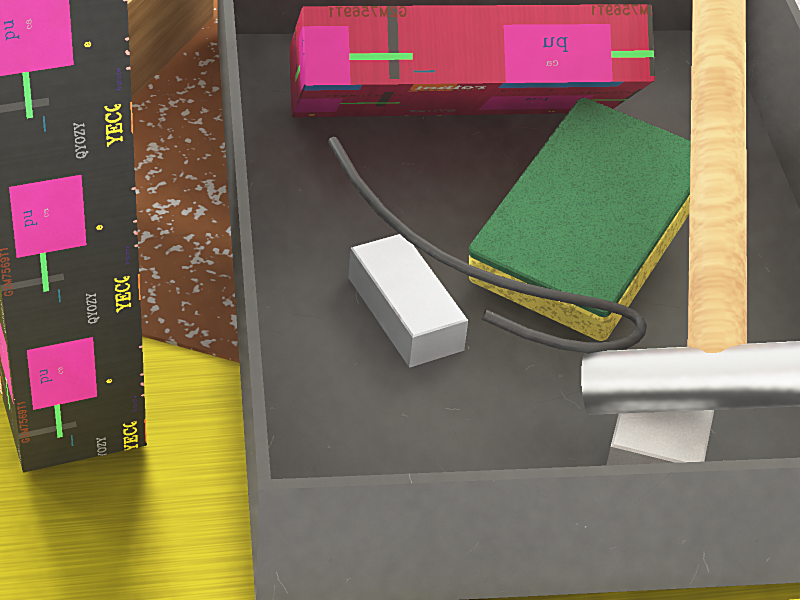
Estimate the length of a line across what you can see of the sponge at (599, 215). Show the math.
Real size ≈ 7.7 cm
Edges: (527, 168), (660, 255)
Size in pixels = √((660 - 527)² + (255 - 168)²) = 159 px
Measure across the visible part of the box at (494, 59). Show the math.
Real size ≈ 18.4 cm
Edges: (290, 61), (653, 59)
Size in pixels = √((653 - 290)² + (61 - 59)²) = 363 px
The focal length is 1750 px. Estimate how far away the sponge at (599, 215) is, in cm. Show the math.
Distance from the camera = focal length · real size / size in pixels = 1750 · 7.7 / 159 = 84.7 cm
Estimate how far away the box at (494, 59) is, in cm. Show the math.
Distance from the camera = focal length · real size / size in pixels = 1750 · 18.4 / 363 = 88.7 cm
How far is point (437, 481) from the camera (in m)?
0.667
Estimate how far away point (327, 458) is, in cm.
76.7
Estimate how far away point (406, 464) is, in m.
0.767
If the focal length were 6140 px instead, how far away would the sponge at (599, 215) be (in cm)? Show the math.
Distance from the camera = focal length · real size / size in pixels = 6140 · 7.7 / 159 = 297.3 cm
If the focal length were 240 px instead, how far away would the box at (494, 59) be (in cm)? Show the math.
Distance from the camera = focal length · real size / size in pixels = 240 · 18.4 / 363 = 12.2 cm
